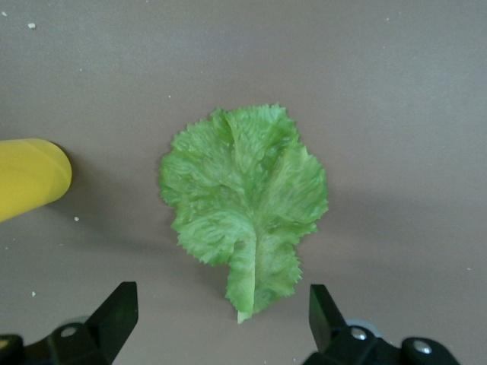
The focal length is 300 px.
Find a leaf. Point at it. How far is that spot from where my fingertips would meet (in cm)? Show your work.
Where the fingertips would meet: pixel (226, 291), depth: about 16.4 cm
Leaf: pixel (246, 204), depth: about 21.6 cm
Forward = object depth - fingertip depth = 21.6 - 16.4 = 5.2 cm
Right of the fingertips: about 1.1 cm
Down from the fingertips: about -4.5 cm
Distance = sqrt(forward^2 + right^2 + down^2) = sqrt(5.2^2 + 1.1^2 + (-4.5)^2) = 7.0 cm
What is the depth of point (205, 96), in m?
0.210
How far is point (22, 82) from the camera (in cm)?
20.4
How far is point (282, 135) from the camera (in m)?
0.211
